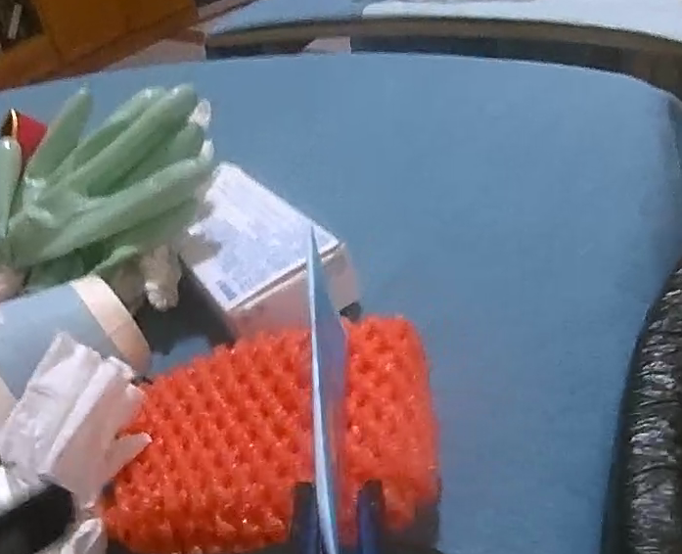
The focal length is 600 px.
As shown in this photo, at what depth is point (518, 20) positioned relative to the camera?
1.757 feet

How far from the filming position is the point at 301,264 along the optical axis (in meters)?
0.236

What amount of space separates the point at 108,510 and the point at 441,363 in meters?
0.132

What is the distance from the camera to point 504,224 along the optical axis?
11.27 inches

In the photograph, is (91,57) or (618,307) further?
(91,57)

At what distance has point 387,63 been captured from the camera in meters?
0.480

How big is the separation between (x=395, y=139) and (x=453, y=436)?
22.2 centimetres

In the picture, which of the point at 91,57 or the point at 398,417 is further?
the point at 91,57

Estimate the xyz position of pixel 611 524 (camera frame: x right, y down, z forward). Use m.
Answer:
(0.077, 0.068, 0.148)

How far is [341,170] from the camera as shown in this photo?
1.156 feet

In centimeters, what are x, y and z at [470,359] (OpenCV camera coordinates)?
(4.9, 3.1, 22.5)

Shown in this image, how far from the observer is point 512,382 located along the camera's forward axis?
8.37 inches

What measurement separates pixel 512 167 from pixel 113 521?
0.268 m

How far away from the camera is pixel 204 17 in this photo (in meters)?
3.003

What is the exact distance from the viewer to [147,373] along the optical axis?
0.235 metres

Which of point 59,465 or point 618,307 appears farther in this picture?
point 618,307

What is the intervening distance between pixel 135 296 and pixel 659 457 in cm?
22.2

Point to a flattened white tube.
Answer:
(327,403)
